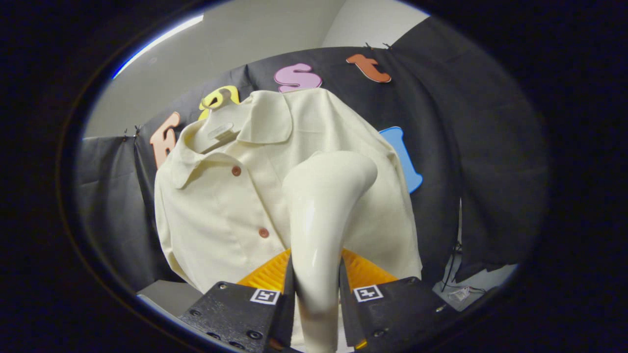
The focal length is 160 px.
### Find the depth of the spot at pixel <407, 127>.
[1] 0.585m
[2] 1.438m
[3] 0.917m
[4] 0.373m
1

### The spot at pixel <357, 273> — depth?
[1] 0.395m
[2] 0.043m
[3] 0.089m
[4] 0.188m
3

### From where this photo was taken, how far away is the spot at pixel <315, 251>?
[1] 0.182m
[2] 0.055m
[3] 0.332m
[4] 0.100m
4

